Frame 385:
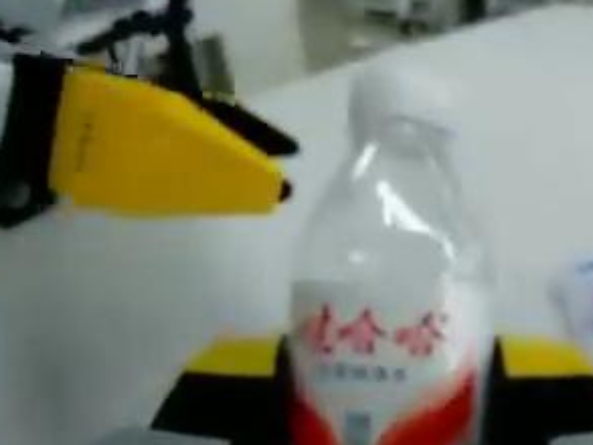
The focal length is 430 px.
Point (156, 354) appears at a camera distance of 22.5 cm.
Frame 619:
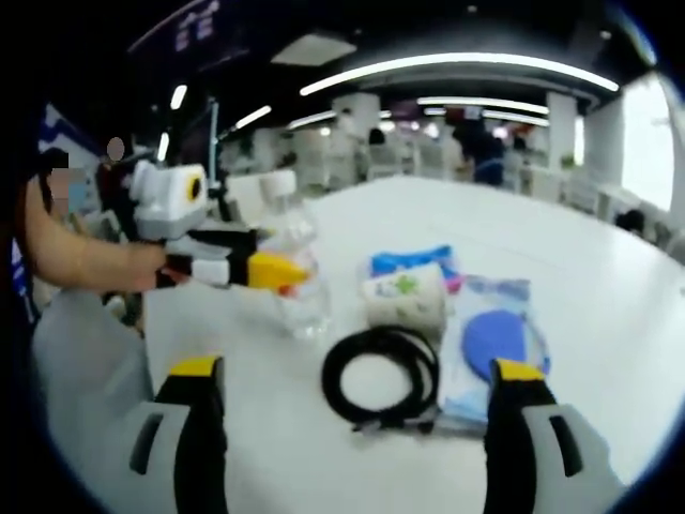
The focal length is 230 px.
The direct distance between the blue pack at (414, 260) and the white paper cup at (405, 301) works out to 11.4 cm.
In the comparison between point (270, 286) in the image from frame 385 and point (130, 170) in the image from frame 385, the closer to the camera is point (130, 170) in the image from frame 385.
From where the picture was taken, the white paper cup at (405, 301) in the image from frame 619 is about 21.6 cm away.
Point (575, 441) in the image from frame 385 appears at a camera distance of 5.6 cm.
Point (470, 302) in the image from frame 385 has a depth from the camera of 8.9 cm.
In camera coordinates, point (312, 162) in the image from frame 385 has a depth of 36.5 cm.
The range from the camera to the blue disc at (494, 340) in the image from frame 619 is 19.3 cm.
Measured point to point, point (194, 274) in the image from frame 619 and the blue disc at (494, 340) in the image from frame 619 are 29.2 cm apart.
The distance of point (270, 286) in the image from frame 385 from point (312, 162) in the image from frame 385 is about 14.5 cm.
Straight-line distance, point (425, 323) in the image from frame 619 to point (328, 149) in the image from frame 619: 328.9 cm.
